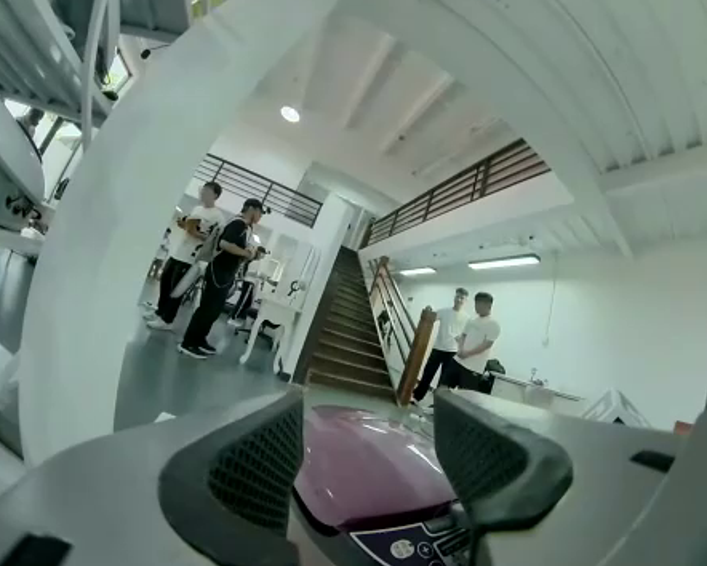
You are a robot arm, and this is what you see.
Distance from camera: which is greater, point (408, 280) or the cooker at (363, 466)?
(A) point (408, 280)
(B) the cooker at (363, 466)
A
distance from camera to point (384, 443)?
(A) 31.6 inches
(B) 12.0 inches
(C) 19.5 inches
B
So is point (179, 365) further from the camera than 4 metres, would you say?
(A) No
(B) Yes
A
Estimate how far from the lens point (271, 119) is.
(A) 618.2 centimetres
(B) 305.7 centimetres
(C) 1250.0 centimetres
A
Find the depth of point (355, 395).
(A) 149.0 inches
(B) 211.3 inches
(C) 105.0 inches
C
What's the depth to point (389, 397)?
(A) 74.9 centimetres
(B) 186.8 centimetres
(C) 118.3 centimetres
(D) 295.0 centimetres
D
